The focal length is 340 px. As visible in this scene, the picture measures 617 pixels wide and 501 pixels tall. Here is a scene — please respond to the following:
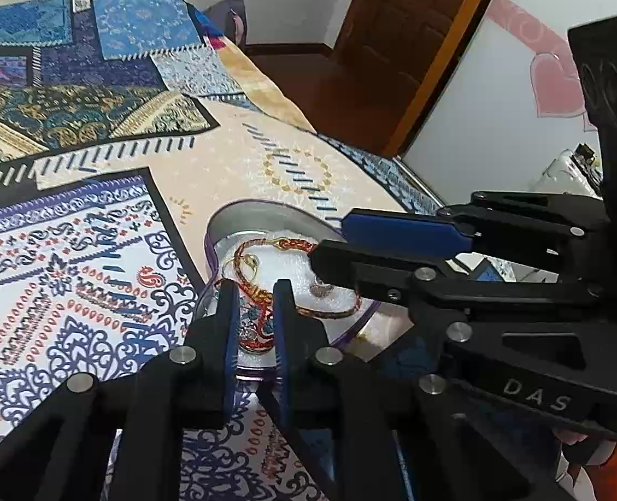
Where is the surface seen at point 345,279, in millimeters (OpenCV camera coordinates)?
(14, 11, 130)

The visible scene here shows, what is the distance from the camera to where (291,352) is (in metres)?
0.087

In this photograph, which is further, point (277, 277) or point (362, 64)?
point (362, 64)

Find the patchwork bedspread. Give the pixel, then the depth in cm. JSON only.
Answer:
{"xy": [50, 270], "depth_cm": 15.4}

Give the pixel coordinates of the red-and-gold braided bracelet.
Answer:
(291, 278)

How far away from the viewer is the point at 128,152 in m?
0.216

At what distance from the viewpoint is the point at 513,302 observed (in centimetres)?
8.0

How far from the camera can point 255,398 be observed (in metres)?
0.155

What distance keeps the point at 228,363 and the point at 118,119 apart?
0.237 metres

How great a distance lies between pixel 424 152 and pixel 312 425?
1.288 m

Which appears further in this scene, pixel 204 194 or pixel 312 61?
pixel 312 61

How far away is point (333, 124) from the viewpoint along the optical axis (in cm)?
153.7

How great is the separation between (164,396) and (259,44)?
1979mm

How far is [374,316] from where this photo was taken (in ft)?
0.640

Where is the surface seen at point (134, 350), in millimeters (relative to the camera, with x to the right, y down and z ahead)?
(-86, 54, 150)

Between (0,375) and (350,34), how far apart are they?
2236 millimetres

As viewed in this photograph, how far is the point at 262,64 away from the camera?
1638 mm

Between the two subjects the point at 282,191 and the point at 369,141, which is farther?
the point at 369,141

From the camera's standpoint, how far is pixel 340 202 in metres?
0.247

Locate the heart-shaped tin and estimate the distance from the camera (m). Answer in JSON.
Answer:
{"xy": [258, 218], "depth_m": 0.191}
